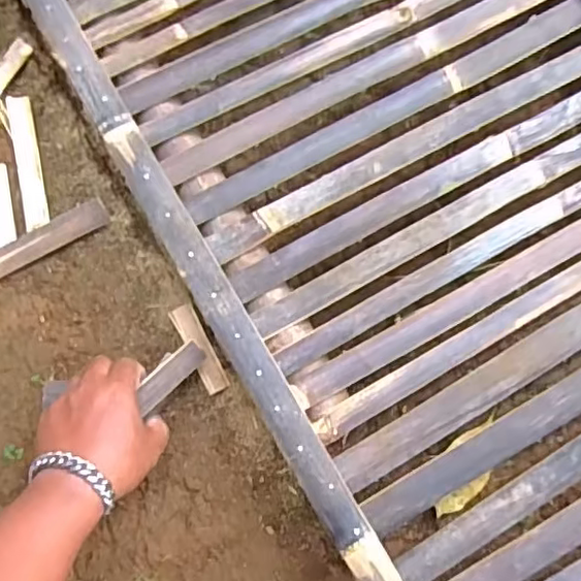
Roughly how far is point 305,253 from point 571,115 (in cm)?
28.5

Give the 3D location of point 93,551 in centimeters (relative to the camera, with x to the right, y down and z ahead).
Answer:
(-17.7, 23.5, 54.0)

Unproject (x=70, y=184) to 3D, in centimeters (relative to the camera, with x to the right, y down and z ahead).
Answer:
(-21.5, -10.2, 61.3)

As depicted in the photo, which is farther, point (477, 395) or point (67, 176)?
point (67, 176)

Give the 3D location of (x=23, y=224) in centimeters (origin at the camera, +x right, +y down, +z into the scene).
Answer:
(-25.7, -6.2, 59.6)

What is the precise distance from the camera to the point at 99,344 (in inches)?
22.94

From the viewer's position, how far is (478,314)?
57.9cm

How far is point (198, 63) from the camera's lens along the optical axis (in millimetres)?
593

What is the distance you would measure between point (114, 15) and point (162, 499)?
0.442 m

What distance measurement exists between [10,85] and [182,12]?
0.183 meters

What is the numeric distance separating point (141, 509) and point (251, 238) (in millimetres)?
262

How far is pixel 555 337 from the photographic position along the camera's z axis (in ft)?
1.893

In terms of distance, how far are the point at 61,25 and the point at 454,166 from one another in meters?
0.374

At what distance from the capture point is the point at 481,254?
1.898 ft

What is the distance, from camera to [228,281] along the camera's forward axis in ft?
1.777

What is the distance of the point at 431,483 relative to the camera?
0.529m

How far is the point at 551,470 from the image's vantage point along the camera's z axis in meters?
0.542

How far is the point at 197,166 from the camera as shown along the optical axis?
572 mm

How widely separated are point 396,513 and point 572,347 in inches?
8.53
